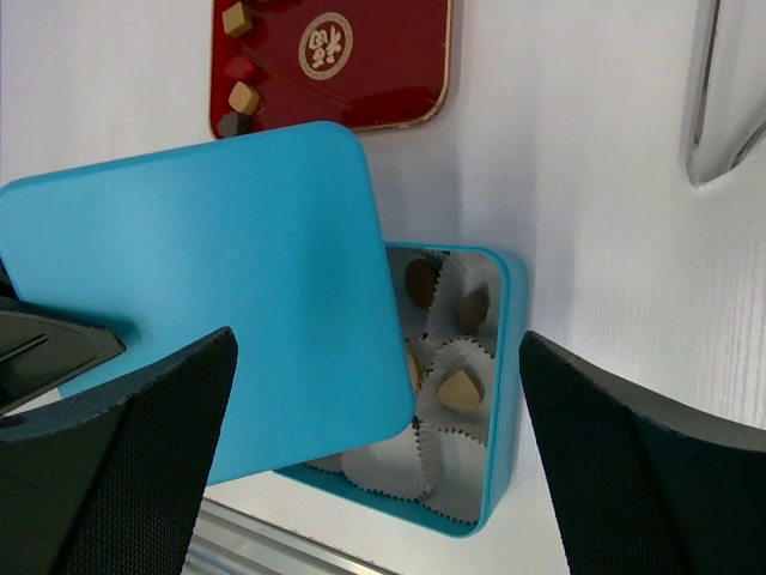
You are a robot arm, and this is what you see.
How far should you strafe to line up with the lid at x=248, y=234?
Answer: 6.6 centimeters left
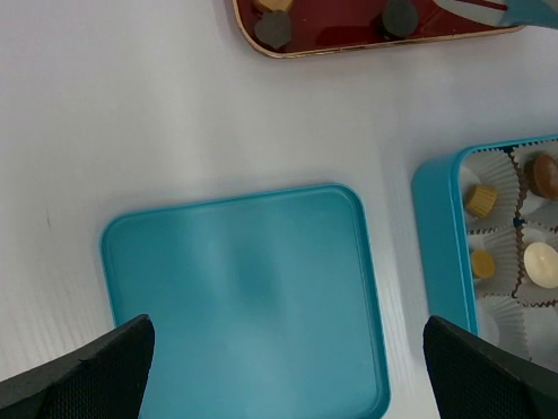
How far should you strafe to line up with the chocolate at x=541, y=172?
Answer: 19.8 centimeters right
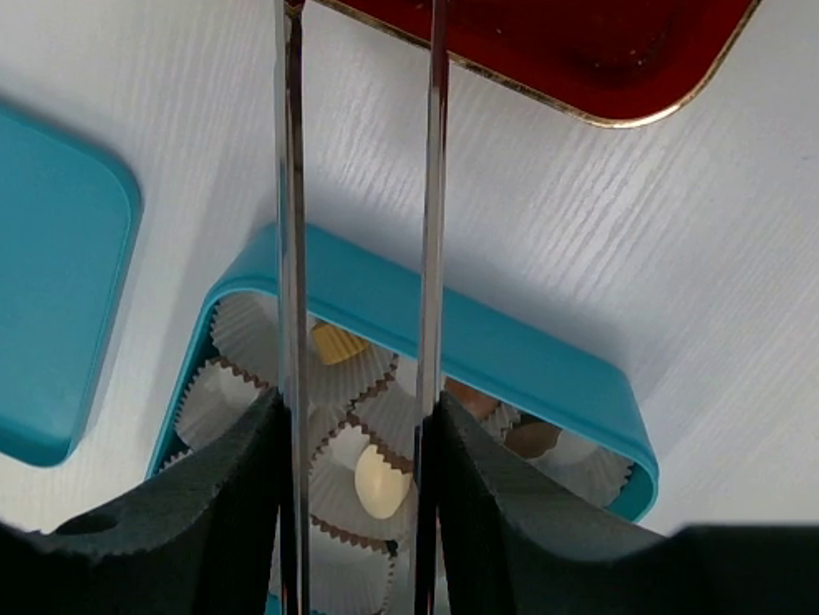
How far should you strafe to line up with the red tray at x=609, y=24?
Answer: 8.2 centimeters right
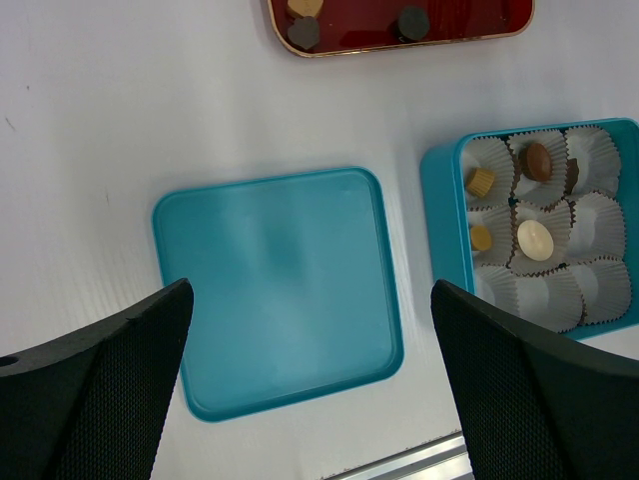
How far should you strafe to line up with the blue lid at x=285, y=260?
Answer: 2.5 centimeters left
